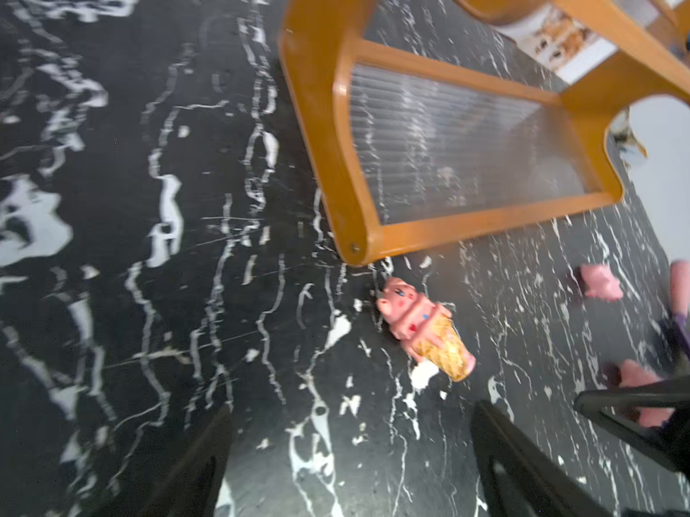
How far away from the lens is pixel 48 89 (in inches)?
6.05

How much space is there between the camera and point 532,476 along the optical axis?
0.07m

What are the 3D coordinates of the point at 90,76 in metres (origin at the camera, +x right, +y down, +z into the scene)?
(-0.143, -0.096, 0.165)

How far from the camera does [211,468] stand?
0.262ft

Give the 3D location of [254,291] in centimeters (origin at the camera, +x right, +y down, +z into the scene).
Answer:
(-5.3, 1.8, 17.2)

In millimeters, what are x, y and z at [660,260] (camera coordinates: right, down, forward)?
(592, 2, 523)

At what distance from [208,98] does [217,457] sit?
0.647 ft

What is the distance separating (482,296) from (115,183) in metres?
0.28

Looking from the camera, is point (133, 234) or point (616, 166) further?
point (616, 166)

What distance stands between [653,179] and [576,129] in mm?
327

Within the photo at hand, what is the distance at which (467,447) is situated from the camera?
0.21 metres

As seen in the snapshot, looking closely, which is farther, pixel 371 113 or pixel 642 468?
pixel 642 468

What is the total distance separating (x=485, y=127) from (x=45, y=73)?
392mm

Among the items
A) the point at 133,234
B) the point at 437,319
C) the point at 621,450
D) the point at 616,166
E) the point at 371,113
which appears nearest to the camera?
the point at 133,234

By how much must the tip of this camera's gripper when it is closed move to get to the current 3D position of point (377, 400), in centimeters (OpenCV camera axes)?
(1.8, 3.7, 9.2)

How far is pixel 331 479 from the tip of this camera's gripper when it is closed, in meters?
0.09

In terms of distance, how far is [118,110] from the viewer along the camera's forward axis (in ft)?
0.55

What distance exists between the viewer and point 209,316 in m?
0.16

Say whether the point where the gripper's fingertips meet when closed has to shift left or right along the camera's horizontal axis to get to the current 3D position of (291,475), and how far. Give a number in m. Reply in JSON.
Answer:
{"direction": "left", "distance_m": 0.031}

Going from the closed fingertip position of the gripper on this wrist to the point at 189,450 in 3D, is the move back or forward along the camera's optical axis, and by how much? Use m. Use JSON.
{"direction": "back", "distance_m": 0.020}

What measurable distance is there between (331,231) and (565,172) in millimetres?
417

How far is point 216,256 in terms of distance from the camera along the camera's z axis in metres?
0.17

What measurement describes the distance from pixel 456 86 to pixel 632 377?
1.230 feet

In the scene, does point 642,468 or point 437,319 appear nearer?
point 437,319

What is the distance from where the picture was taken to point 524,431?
239mm

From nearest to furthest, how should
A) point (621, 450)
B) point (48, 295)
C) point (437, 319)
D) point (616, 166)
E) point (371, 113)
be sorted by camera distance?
point (48, 295), point (437, 319), point (371, 113), point (621, 450), point (616, 166)

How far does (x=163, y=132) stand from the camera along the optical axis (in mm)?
175
